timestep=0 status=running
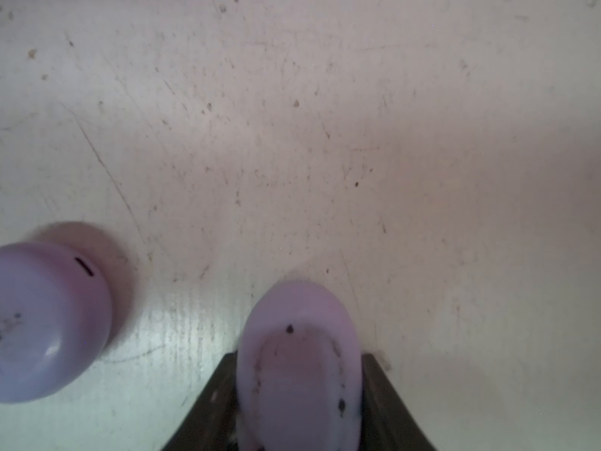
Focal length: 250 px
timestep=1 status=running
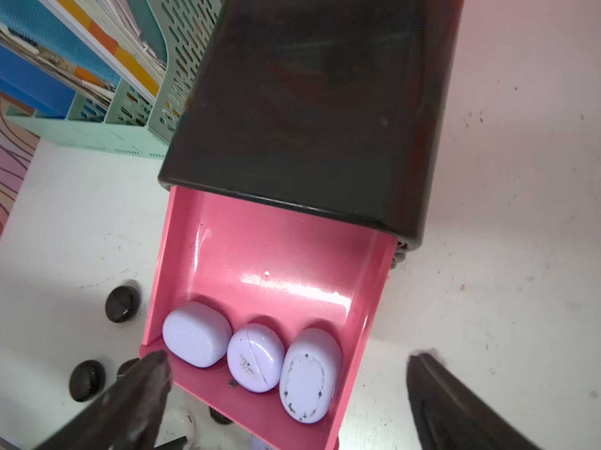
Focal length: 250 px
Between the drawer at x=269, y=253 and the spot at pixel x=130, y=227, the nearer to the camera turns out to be the drawer at x=269, y=253.
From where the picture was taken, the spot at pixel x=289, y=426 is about 19 cm away.
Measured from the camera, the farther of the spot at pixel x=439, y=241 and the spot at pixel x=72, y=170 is the spot at pixel x=72, y=170.
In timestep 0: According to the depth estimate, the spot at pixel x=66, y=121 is 10 cm from the camera.
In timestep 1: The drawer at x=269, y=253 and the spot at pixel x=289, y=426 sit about 12 cm from each other.
